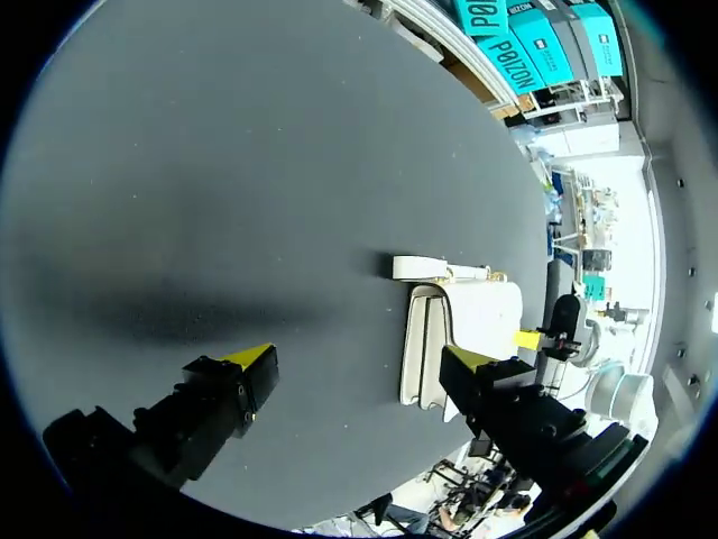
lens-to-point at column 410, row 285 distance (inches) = 9.2
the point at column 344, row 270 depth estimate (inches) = 7.6
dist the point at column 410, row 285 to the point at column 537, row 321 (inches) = 24.4
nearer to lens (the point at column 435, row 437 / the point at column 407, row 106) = point at column 407, row 106
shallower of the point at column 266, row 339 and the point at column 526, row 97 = point at column 266, row 339
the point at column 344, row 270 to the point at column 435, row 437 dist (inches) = 11.9
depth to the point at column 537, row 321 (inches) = 22.3
